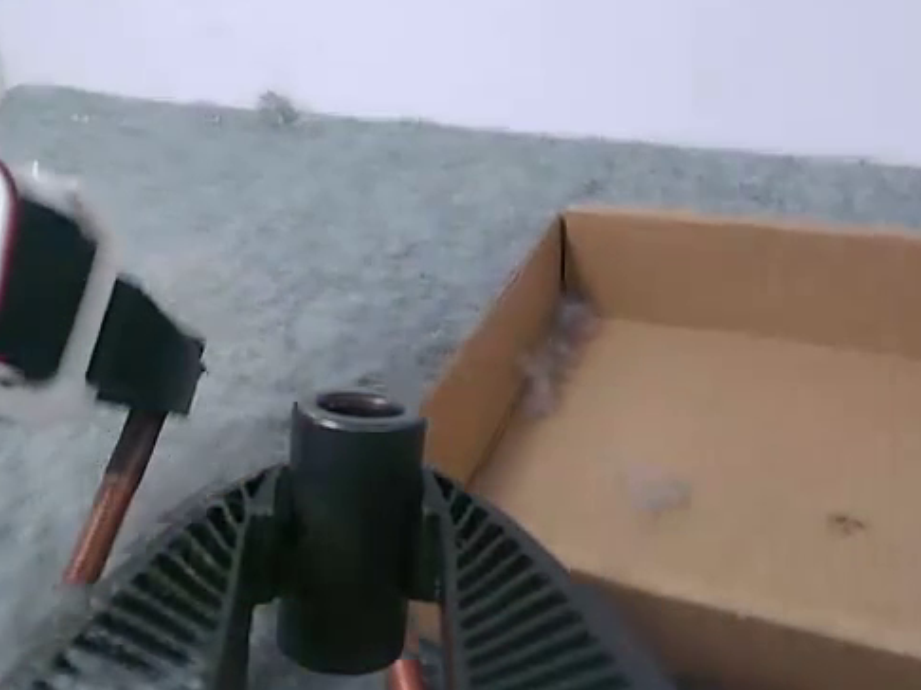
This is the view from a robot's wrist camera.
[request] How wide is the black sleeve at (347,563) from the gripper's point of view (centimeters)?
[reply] 1.7 cm
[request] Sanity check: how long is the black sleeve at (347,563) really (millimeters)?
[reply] 39 mm
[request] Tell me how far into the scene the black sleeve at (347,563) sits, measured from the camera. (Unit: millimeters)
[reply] 114 mm
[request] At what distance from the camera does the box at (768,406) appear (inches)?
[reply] 10.4 in
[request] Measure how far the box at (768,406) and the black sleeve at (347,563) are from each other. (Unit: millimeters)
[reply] 192 mm
